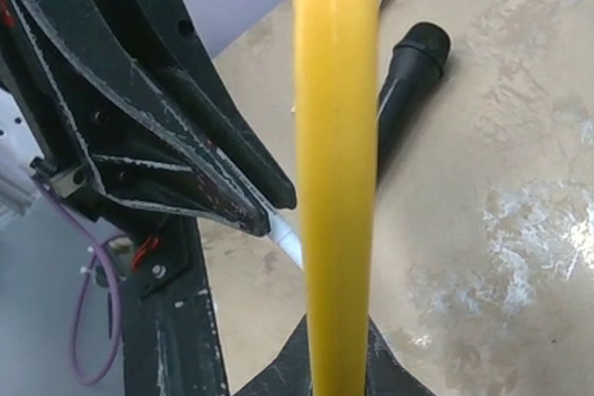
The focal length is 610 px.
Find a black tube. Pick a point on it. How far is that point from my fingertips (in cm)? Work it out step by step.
Where the fingertips would meet: at (339, 323), depth: about 14.9 cm
Black tube: at (416, 68), depth: about 51.5 cm
Ahead = object depth - fingertip depth = 51.5 - 14.9 = 36.6 cm
Right of the fingertips: about 6.2 cm
Down from the fingertips: about -17.4 cm
Total distance = sqrt(ahead^2 + right^2 + down^2) = sqrt(36.6^2 + 6.2^2 + (-17.4)^2) = 41.0 cm
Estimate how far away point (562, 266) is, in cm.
38.9
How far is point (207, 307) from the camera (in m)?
0.561
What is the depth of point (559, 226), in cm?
40.4
